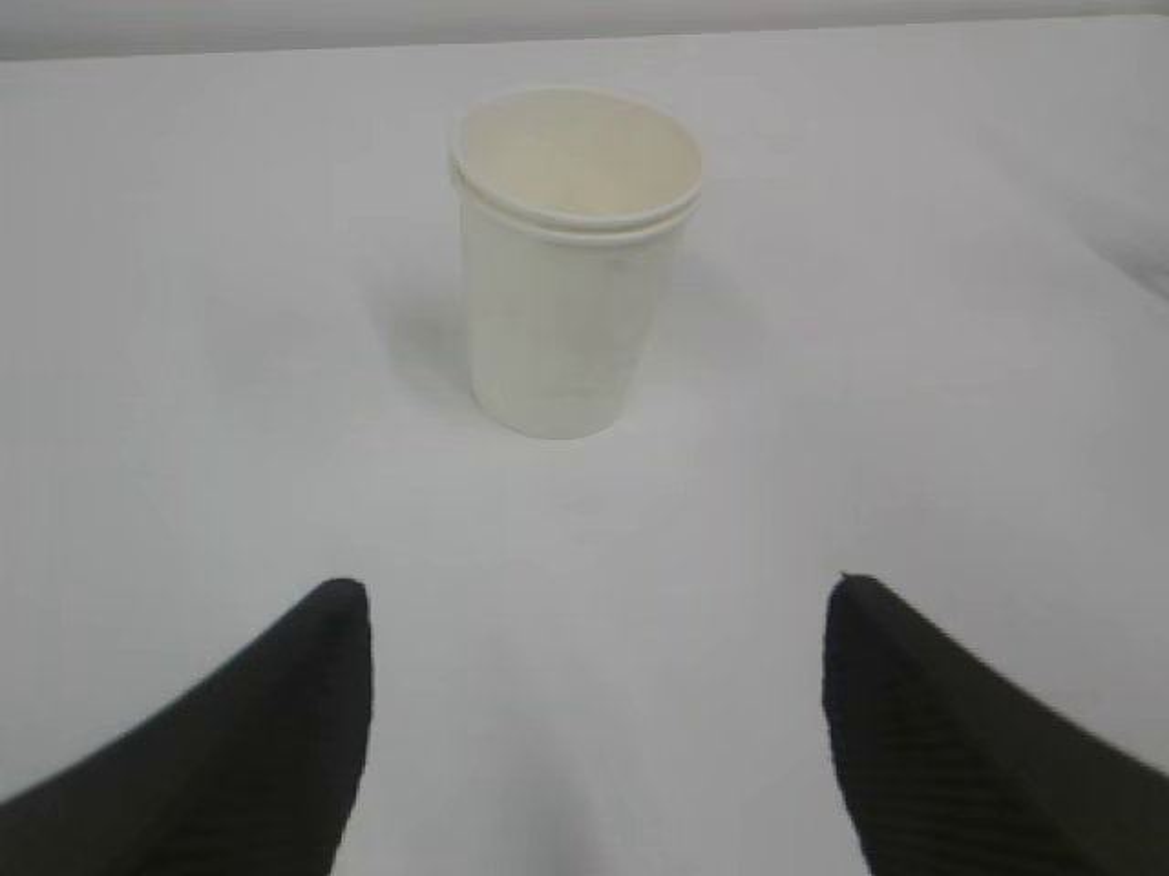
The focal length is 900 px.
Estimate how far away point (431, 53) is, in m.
0.47
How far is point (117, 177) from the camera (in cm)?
35.1
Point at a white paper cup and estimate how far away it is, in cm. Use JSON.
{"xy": [578, 181], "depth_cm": 26.0}
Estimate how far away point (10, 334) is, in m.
0.28
